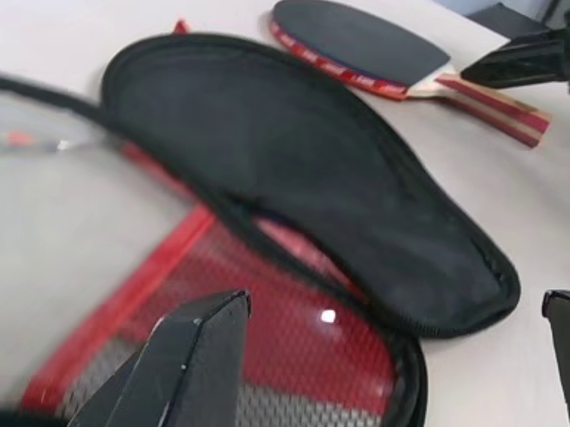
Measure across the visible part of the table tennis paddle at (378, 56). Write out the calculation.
Real size ≈ 24.6 cm
Opposite edges: (272, 14), (548, 124)
Apparent size = √((548 − 272)² + (124 − 14)²) = 297 px
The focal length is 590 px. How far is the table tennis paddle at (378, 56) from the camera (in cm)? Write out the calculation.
Distance from the camera = focal length × real size ÷ apparent size = 590 × 24.6 ÷ 297 = 48.9 cm
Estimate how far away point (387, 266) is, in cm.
28.3
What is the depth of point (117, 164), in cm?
27.3
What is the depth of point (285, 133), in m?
0.344
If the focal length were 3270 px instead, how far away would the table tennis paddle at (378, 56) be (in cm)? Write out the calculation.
Distance from the camera = focal length × real size ÷ apparent size = 3270 × 24.6 ÷ 297 = 270.8 cm
